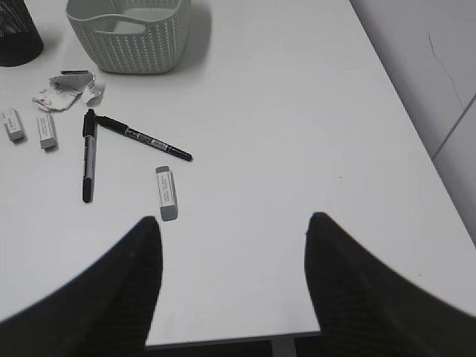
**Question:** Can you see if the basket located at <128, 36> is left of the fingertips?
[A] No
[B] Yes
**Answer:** B

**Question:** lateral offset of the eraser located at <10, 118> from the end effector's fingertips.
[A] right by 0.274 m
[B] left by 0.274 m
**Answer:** B

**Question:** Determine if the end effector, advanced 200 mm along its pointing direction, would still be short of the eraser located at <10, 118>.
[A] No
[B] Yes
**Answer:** B

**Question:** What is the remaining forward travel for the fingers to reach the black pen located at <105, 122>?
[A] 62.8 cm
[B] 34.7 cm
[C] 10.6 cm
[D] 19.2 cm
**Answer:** B

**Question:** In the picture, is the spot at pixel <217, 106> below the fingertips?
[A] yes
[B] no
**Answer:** B

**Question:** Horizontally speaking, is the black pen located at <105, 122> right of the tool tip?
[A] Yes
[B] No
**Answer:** B

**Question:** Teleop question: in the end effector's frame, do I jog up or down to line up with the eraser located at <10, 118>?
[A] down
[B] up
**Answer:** A

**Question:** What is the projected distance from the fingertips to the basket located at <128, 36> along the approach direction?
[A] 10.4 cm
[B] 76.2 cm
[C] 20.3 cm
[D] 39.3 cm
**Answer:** D

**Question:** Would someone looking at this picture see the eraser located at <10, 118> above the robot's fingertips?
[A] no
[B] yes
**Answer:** B

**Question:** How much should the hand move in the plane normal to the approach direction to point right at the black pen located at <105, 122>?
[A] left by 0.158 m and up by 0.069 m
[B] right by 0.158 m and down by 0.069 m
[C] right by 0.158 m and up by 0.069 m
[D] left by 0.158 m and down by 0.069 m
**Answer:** D

